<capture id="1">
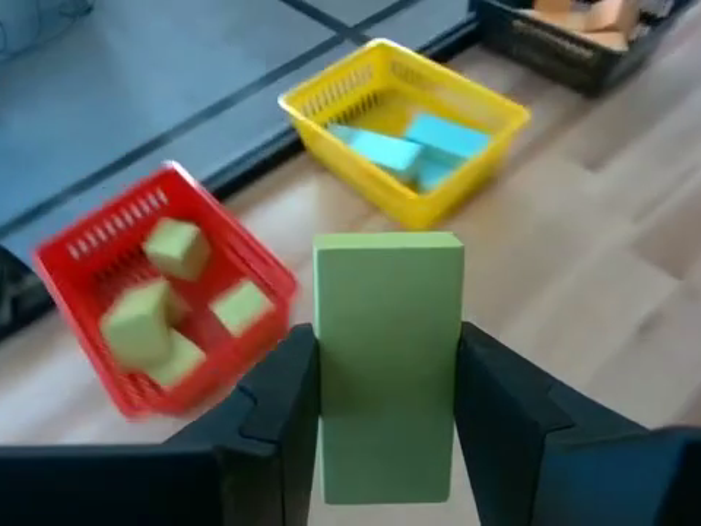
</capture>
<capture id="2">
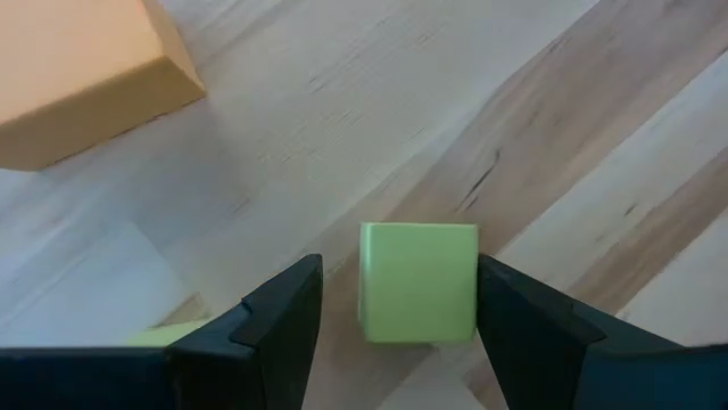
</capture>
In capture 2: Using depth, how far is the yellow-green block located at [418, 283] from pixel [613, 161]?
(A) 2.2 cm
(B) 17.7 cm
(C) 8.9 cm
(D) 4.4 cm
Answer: C
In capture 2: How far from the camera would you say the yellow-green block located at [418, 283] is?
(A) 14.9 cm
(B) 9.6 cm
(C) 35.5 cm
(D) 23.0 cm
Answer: B
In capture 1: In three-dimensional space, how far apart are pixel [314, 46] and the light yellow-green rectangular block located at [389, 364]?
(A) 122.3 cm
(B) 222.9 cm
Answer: B
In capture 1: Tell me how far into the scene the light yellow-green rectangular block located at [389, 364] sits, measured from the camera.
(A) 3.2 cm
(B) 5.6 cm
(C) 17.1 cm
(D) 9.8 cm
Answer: D
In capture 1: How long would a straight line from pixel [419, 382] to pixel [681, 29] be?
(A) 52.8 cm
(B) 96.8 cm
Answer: A
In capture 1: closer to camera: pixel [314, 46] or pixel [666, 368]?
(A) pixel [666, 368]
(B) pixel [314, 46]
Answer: A
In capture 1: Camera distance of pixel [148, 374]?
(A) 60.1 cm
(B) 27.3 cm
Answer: B
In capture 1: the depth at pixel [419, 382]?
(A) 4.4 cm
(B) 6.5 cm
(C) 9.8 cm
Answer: C
